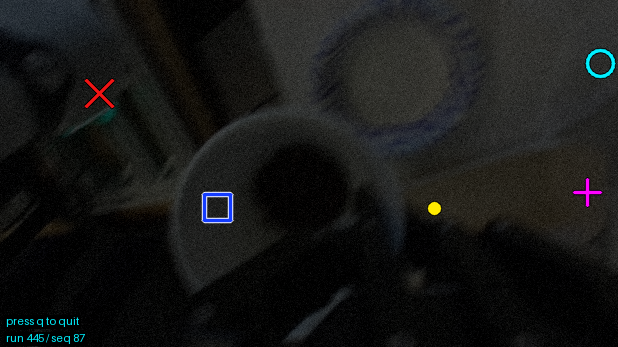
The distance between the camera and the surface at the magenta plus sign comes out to 37.2 cm.
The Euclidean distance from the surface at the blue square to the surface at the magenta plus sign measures 38.9 cm.
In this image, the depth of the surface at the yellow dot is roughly 44.2 cm.
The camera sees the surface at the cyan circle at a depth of 32.2 cm.
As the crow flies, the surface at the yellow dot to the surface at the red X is 43.1 cm.
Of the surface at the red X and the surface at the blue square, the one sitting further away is the surface at the red X.
